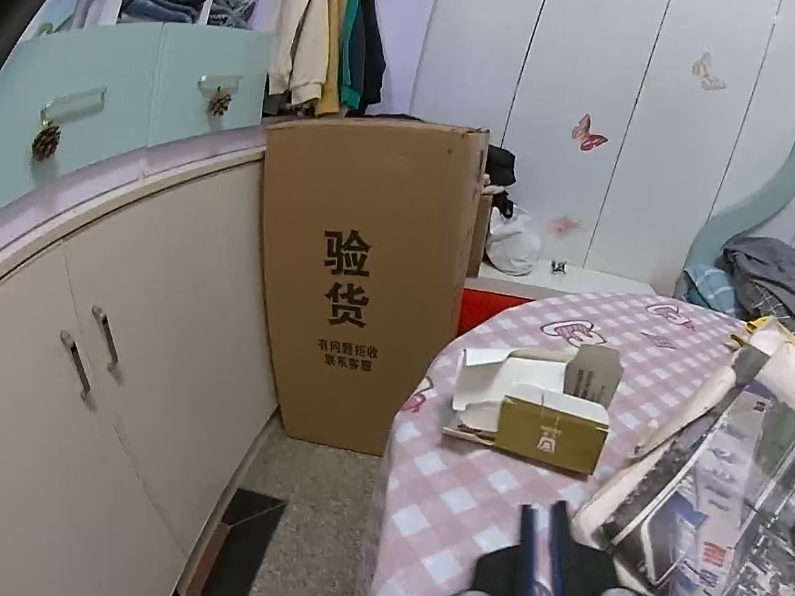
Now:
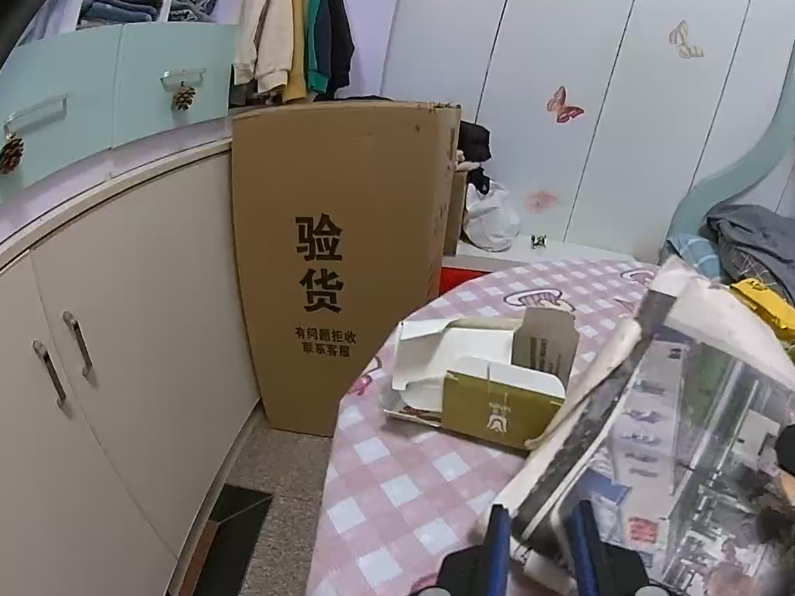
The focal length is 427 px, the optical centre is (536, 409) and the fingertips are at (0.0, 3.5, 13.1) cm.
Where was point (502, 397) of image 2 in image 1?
[553, 422]
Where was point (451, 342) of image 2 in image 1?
[509, 370]
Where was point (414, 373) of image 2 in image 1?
[474, 396]
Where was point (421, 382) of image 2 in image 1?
[480, 405]
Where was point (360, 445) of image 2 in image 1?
[420, 458]
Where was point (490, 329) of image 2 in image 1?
[545, 361]
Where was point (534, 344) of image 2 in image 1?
[581, 375]
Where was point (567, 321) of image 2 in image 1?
[613, 357]
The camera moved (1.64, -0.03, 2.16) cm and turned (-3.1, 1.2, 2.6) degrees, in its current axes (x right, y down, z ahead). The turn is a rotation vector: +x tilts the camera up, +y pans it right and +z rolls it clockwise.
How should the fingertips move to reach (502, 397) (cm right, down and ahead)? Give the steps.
In image 1: (553, 422)
Lens distortion: small
With the camera's turn undone = (553, 422) rotated by (3.1, -1.2, -2.6) degrees = (544, 398)
Shift in x = 544 - 502 = 42 px
Pixels from centre = 544 - 536 = 8 px
Depth = (focal length * move right - pixels from centre * move ahead) / shift = (427 * 1.64 - 8 * 2.16) / 42 = (700.28 - 17.28) / 42 = 683 / 42 = 16.3 cm
Right of the camera = (x - centre x) * depth / focal length = (502 - 536) * 16.3 / 427 = -1.3 cm
Down from the camera = (y - centre y) * depth / focal length = (397 - 409) * 16.3 / 427 = -0.5 cm
From the fingertips = (right, down, depth) - fingertips = (-1.3, -0.5, 16.3) - (0.0, 3.5, 13.1) = (-1.3, -4.0, 3.2) cm
Between the fingers? no
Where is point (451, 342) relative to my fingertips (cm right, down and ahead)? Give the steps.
In image 1: (509, 370)
Lens distortion: small
With the camera's turn undone = (509, 370) rotated by (3.1, -1.2, -2.6) degrees = (498, 348)
Shift in x = 498 - 451 = 47 px
Pixels from centre = 498 - 536 = -38 px
Depth = (focal length * move right - pixels from centre * move ahead) / shift = (427 * 1.64 - (-38) * 2.16) / 47 = (700.28 - (-82.08)) / 47 = 782.36 / 47 = 16.6 cm
Right of the camera = (x - centre x) * depth / focal length = (451 - 536) * 16.6 / 427 = -3.3 cm
Down from the camera = (y - centre y) * depth / focal length = (342 - 409) * 16.6 / 427 = -2.6 cm
From the fingertips = (right, down, depth) - fingertips = (-3.3, -2.6, 16.6) - (0.0, 3.5, 13.1) = (-3.3, -6.1, 3.5) cm
Between the fingers? no
